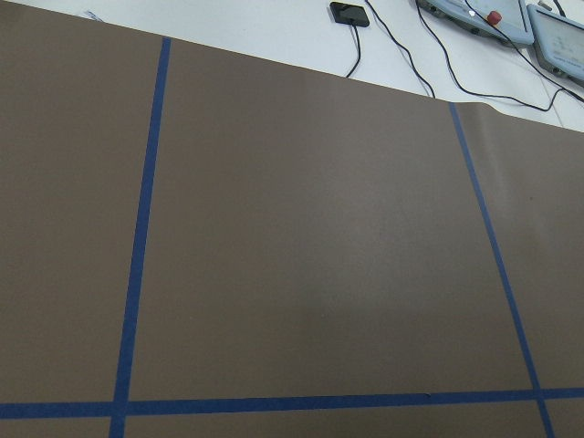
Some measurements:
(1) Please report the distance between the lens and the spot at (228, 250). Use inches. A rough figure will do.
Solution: ~15 in
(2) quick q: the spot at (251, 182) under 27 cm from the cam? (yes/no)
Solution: no
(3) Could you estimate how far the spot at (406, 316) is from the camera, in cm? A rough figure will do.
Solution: ~42 cm
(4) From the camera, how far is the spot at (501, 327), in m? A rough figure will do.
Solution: ~0.46 m
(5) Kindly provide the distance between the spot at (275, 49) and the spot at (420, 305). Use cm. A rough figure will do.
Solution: ~49 cm
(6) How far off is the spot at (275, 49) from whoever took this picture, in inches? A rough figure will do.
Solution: ~28 in
